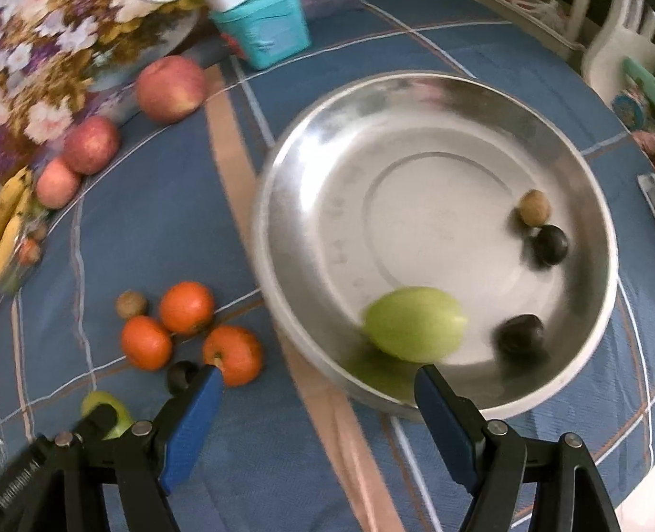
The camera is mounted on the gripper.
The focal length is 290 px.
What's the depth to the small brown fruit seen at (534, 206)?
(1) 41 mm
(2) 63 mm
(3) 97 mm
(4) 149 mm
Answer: 4
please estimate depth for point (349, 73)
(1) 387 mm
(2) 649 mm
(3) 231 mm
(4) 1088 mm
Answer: 3
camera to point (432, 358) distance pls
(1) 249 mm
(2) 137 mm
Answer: 2
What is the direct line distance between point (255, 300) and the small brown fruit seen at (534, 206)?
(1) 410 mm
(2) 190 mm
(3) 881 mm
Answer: 2
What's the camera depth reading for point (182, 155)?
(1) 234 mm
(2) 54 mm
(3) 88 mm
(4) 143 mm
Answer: 1
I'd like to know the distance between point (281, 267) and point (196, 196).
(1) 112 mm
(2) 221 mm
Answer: 1
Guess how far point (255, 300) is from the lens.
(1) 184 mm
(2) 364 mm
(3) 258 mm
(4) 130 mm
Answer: 1
